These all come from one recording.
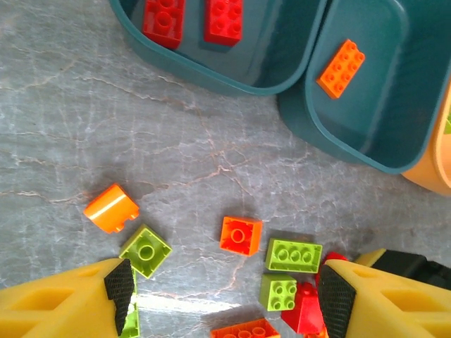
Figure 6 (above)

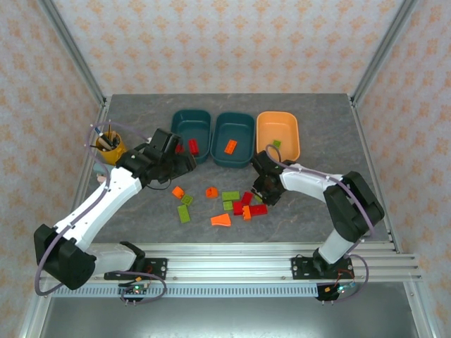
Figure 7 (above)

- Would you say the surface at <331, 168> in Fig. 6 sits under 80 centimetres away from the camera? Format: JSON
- {"answer": true}
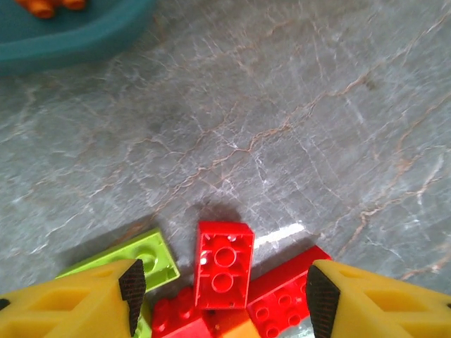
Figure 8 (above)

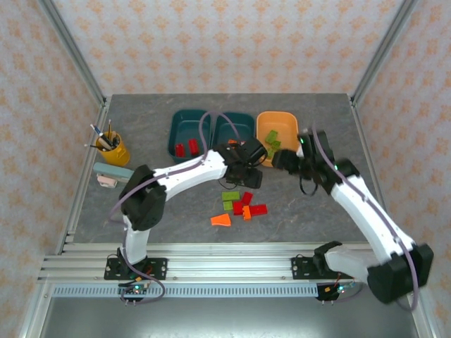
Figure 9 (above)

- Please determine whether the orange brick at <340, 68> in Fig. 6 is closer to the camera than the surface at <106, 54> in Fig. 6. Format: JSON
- {"answer": false}
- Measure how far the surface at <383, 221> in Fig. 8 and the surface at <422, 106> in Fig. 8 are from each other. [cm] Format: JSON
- {"answer_cm": 8.7}
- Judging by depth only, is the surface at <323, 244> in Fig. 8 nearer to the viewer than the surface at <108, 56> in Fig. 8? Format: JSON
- {"answer": false}
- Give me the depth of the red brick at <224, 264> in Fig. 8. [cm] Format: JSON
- {"answer_cm": 16.2}
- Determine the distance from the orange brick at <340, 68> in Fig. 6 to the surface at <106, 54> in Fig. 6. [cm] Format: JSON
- {"answer_cm": 24.3}
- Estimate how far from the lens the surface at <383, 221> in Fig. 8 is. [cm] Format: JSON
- {"answer_cm": 20.3}
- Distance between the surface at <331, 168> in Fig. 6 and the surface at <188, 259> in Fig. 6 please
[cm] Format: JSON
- {"answer_cm": 19.4}
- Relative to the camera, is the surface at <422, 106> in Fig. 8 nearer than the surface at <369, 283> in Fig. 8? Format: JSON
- {"answer": false}
